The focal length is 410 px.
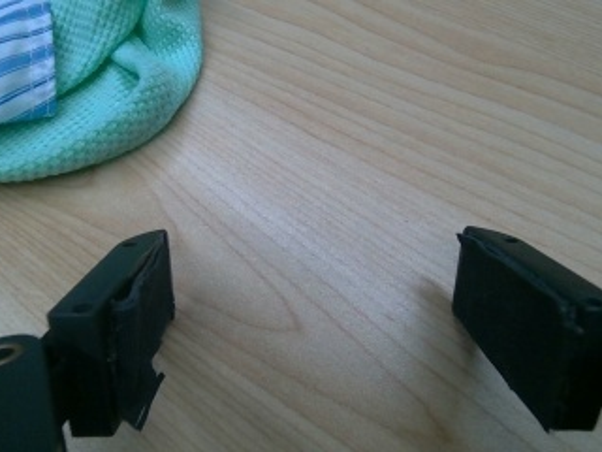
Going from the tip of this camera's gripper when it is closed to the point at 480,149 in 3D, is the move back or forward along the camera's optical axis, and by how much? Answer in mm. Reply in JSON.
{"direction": "forward", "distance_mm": 23}

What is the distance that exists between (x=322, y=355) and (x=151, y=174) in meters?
0.07

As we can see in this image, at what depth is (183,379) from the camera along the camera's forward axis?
0.10 metres

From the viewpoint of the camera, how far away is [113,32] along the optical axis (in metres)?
0.14

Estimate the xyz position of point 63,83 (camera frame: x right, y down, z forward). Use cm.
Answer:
(-7.9, -4.7, 13.1)

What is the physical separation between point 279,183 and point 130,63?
0.07m

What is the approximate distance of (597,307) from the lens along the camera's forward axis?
6.1cm

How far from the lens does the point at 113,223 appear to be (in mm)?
116

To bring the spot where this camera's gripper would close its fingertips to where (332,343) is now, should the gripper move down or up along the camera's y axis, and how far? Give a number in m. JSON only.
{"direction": "down", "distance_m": 0.021}

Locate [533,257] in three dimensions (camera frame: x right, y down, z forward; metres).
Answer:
(0.043, 0.006, 0.077)

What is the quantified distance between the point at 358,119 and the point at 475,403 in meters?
0.09

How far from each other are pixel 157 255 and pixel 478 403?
0.08 meters

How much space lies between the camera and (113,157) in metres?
0.13

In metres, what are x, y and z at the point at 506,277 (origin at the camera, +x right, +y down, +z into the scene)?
(0.037, 0.009, 0.076)

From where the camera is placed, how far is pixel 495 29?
167mm

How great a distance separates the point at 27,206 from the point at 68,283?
0.03 m

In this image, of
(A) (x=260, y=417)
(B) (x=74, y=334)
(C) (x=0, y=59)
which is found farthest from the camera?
(C) (x=0, y=59)

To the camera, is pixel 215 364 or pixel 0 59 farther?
pixel 0 59

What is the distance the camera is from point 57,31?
13.1 centimetres

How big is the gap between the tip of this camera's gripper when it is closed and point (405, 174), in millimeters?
42

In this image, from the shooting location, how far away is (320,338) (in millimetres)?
103

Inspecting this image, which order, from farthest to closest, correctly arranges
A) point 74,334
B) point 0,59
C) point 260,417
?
point 0,59
point 260,417
point 74,334

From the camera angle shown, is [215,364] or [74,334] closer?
[74,334]

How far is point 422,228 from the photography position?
120 mm

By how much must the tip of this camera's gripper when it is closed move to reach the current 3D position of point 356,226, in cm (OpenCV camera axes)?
(1.3, -0.8, 0.7)

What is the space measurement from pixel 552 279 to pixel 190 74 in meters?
0.12

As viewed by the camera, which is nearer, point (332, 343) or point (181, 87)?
point (332, 343)
